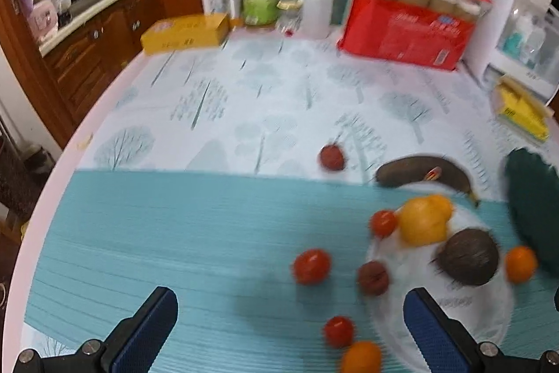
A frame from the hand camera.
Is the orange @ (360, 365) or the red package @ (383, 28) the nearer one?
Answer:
The orange.
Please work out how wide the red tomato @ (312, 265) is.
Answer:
3.2 centimetres.
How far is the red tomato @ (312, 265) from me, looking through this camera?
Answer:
22.5 centimetres.
